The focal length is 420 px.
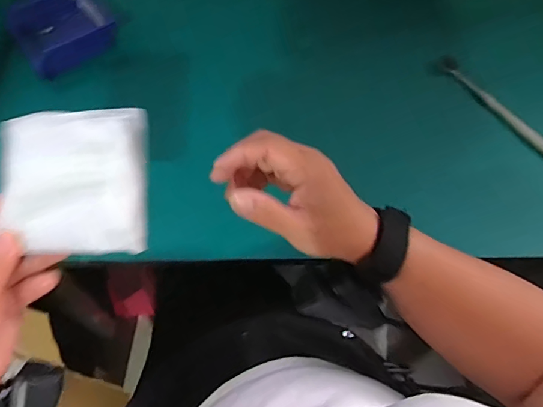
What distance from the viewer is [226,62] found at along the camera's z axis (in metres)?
0.709

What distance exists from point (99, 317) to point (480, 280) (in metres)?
0.884

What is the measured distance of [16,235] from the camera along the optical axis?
0.265 m

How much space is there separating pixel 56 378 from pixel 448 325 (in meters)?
0.275

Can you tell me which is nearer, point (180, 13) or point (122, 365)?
point (180, 13)

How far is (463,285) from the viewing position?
0.327 m

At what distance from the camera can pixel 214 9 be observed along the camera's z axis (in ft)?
2.222

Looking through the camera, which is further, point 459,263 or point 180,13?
point 180,13

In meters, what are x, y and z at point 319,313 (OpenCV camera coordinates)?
(0.033, 0.081, 0.337)

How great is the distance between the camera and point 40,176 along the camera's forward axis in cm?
26.4

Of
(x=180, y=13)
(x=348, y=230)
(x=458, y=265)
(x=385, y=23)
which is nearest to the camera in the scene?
(x=348, y=230)

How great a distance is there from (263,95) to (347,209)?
0.441 m

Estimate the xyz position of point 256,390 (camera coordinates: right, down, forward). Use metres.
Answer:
(-0.014, 0.144, 0.346)

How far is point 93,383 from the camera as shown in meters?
0.612

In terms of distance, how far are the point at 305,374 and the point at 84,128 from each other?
10.10 inches

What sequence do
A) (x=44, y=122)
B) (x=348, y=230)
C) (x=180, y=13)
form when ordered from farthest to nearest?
(x=180, y=13) → (x=348, y=230) → (x=44, y=122)

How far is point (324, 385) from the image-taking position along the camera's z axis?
0.347 metres

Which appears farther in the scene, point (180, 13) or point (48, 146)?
point (180, 13)

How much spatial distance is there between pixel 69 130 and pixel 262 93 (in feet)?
1.551

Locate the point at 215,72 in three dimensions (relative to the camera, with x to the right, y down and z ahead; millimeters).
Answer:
(-98, -232, 719)

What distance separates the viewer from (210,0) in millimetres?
672

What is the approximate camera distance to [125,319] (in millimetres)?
1024

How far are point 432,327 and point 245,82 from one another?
498 millimetres
